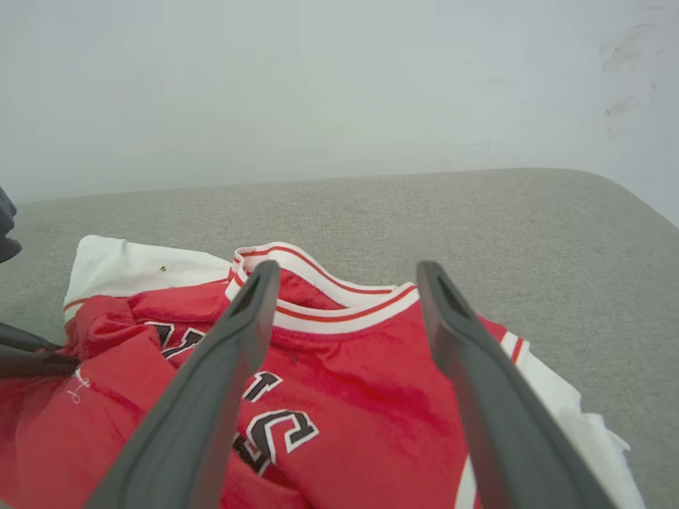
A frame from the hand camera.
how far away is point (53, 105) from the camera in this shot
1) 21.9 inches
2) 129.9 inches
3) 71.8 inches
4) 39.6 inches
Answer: 1)
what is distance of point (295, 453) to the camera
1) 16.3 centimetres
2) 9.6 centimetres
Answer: 1)
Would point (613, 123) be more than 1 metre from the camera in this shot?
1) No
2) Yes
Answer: 1)
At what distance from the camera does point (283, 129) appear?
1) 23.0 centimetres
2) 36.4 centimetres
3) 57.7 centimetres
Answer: 3)
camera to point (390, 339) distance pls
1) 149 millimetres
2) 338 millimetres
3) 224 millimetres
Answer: 3)
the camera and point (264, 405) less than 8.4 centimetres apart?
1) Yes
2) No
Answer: 2)
